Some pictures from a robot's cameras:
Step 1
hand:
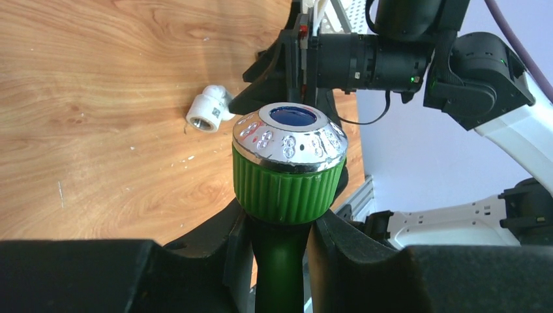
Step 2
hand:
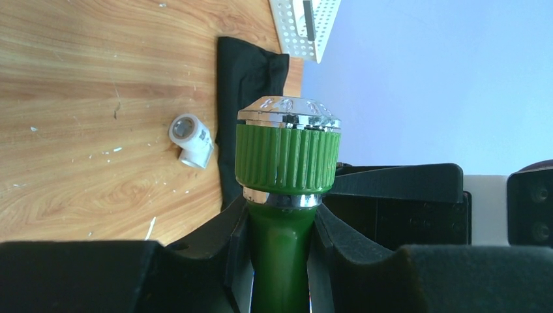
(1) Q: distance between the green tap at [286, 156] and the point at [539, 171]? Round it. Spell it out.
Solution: Fourteen centimetres
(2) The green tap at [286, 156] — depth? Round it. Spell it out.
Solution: Nine centimetres
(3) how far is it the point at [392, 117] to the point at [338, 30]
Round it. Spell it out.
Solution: Twenty-nine centimetres
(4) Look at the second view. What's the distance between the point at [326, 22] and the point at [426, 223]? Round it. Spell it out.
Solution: Fifty-nine centimetres
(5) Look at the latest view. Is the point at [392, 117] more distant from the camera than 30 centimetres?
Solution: Yes
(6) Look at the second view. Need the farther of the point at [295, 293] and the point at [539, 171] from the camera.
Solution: The point at [539, 171]
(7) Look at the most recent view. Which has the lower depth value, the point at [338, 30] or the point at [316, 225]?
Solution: The point at [316, 225]
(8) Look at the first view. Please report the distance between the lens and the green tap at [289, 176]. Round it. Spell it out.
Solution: Eight centimetres
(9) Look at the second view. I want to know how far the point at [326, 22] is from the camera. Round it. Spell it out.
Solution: Sixty-three centimetres
